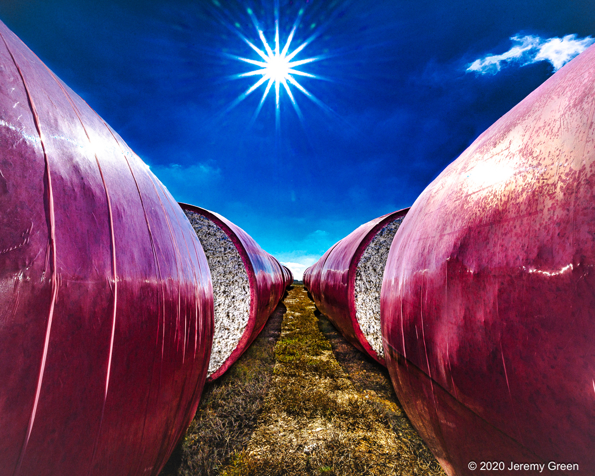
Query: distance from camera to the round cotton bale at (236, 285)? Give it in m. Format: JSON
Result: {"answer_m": 3.80}
